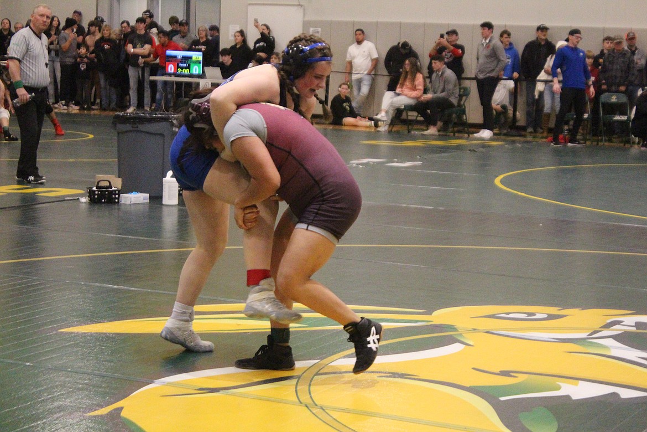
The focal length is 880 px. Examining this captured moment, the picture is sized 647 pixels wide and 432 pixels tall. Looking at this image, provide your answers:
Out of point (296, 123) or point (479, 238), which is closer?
point (296, 123)

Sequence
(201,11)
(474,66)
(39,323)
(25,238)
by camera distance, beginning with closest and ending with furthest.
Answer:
1. (39,323)
2. (25,238)
3. (474,66)
4. (201,11)

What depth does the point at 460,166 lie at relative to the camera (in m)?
13.5

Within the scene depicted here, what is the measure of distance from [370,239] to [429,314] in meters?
2.52

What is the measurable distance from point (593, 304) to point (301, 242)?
8.15 feet

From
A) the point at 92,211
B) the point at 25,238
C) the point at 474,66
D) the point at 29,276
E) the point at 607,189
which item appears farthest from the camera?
the point at 474,66

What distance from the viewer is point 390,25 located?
76.2 ft

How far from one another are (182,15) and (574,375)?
25.1m

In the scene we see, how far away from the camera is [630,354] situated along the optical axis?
4.30 metres

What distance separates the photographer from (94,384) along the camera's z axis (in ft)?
11.9

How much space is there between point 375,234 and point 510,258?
1360 millimetres

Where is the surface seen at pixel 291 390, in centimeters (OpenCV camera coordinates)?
(-13, 72, 365)

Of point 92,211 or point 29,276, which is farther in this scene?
point 92,211

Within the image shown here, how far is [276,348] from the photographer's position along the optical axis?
3922mm

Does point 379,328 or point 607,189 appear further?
point 607,189

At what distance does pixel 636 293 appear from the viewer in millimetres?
5727

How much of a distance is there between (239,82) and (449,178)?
28.2 ft

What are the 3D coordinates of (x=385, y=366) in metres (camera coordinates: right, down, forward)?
(0.28, 0.68, 3.99)

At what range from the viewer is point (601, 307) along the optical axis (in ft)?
17.3

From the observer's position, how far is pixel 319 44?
12.2ft

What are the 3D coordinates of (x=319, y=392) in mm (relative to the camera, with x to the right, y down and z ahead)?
(-15, 721, 3602)

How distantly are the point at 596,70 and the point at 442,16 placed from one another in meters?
4.62

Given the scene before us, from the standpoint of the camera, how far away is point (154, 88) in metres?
24.1
